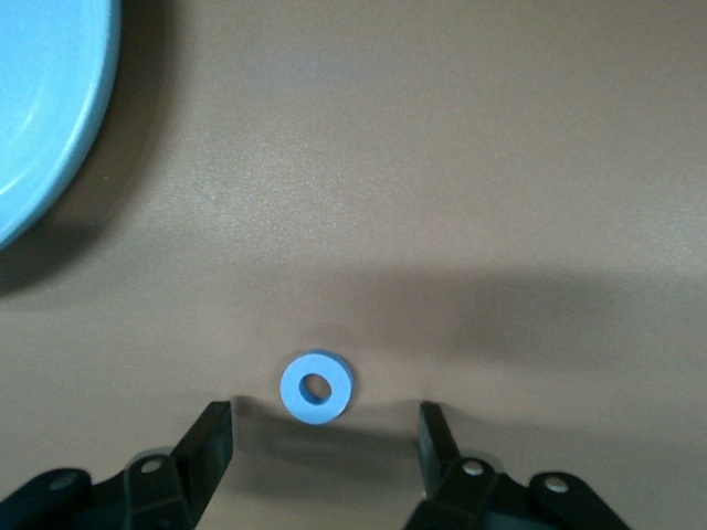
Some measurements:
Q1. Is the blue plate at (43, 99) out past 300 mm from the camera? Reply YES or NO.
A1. NO.

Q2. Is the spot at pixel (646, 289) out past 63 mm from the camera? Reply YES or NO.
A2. YES.

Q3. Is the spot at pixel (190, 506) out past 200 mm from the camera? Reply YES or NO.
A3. NO.

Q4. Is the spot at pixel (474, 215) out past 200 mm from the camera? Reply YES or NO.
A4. NO.

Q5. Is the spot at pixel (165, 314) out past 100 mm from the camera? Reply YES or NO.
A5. YES.

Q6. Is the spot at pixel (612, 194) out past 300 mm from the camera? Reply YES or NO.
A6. NO.

